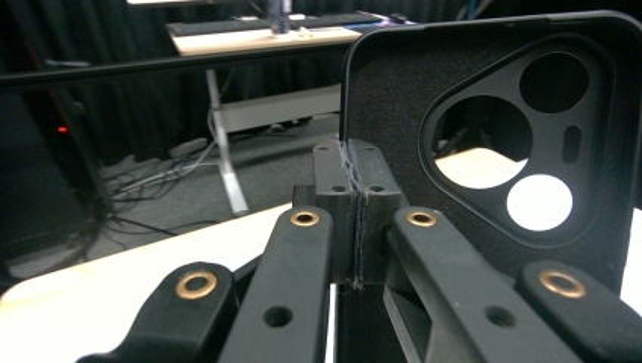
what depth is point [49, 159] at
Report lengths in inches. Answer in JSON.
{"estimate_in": 45.0}

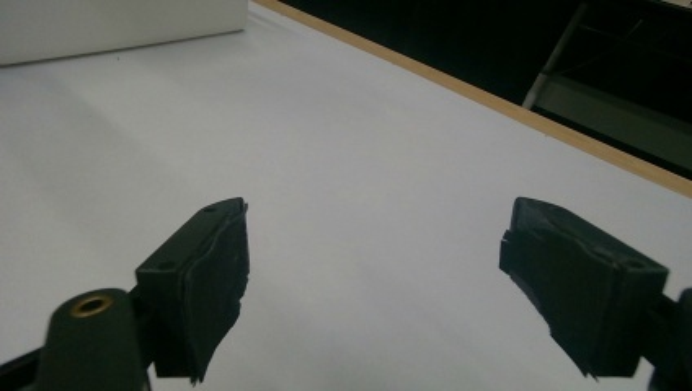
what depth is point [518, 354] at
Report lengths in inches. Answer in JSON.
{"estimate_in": 7.2}

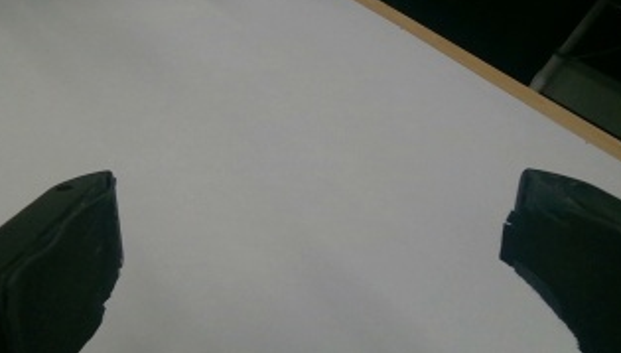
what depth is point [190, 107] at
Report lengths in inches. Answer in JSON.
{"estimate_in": 10.0}

